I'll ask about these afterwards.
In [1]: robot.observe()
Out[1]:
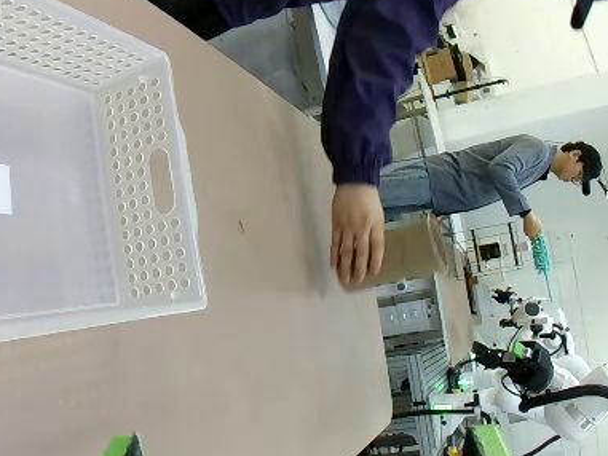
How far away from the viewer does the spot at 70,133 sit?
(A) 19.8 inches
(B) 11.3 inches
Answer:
A
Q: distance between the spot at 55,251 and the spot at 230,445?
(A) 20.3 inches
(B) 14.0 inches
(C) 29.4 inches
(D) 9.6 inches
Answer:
B
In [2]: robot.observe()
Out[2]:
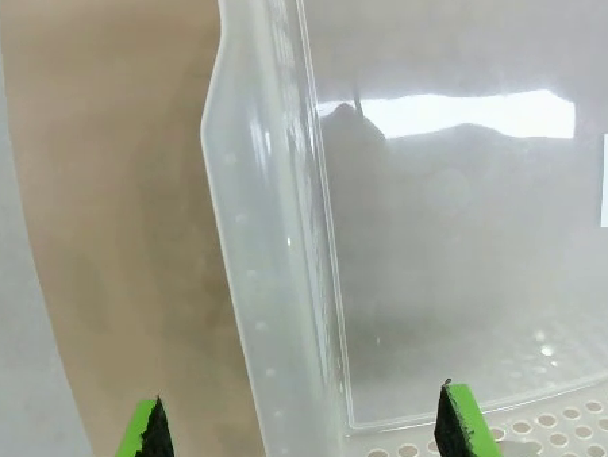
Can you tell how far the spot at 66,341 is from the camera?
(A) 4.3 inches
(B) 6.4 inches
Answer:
B
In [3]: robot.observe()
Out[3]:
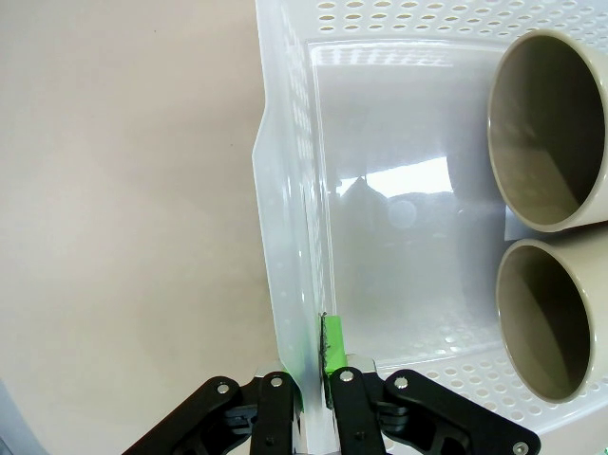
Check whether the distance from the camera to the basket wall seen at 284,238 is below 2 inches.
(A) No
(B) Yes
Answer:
A
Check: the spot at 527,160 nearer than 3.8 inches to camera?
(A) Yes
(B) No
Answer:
B
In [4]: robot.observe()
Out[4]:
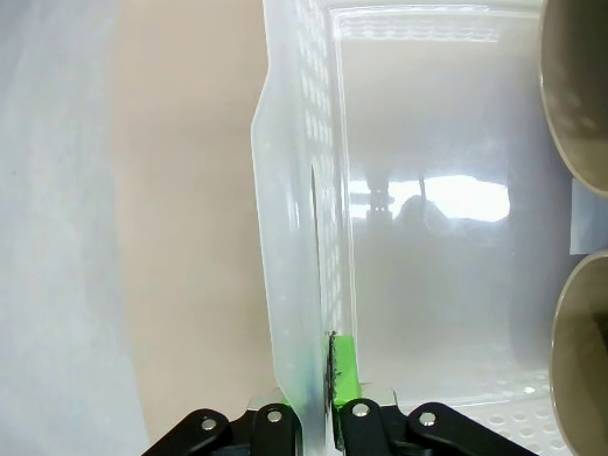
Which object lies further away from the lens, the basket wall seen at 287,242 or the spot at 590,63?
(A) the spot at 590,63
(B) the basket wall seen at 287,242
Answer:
A
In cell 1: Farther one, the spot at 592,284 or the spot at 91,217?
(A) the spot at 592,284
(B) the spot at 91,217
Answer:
A
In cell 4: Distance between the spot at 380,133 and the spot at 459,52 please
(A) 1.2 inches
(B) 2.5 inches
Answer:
B
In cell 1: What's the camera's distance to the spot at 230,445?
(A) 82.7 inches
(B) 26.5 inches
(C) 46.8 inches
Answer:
B
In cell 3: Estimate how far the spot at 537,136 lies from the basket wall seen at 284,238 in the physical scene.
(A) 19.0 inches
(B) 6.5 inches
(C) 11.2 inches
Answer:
B
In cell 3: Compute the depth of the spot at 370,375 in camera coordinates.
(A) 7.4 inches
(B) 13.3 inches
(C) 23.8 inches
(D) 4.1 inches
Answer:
D
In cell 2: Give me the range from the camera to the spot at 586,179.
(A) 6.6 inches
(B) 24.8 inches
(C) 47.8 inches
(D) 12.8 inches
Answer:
A
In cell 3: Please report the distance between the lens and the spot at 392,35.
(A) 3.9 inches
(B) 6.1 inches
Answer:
B
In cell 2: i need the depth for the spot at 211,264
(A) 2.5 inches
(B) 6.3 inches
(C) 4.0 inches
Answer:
B
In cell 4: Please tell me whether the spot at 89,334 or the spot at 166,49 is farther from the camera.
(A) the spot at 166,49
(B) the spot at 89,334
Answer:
B
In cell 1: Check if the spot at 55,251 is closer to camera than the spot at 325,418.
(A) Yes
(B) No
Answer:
A
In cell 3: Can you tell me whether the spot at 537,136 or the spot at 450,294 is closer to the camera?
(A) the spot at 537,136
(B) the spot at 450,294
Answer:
A
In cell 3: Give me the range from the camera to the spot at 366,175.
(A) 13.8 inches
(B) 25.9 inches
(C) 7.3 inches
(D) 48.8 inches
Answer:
C
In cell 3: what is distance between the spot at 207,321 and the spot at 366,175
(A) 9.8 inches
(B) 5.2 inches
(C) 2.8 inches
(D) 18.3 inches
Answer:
B
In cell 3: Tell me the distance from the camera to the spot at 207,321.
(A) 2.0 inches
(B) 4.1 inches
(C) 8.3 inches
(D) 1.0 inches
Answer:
C
